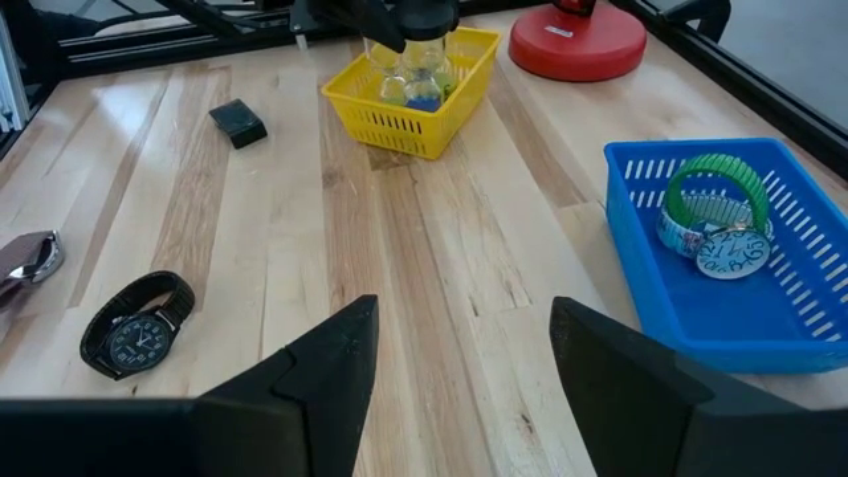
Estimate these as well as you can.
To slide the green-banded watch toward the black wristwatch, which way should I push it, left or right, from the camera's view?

left

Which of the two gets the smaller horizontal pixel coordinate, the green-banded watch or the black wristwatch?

the black wristwatch

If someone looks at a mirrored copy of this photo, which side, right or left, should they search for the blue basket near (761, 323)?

left

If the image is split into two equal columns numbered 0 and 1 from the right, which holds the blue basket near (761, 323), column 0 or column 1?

column 0

